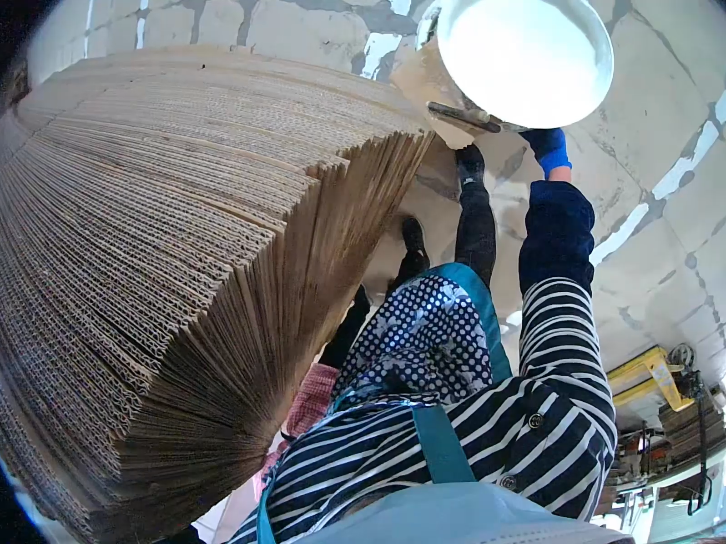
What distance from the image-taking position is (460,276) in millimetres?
582

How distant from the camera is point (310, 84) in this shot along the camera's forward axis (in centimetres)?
48.6

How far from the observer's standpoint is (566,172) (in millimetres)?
377

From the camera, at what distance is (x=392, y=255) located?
107.9 cm

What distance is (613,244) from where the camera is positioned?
762 millimetres

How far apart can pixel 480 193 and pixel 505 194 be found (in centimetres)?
18.2

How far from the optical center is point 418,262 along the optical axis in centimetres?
108.4

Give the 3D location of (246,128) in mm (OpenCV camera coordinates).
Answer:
(-121, -145, 240)

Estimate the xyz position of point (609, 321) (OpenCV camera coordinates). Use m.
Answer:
(1.295, 0.258, 1.034)

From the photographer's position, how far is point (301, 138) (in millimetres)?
249

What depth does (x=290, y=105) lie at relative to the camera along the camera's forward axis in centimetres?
31.4

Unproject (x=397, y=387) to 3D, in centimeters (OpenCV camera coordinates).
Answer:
(5.7, 20.1, 45.5)

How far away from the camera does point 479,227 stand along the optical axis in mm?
678
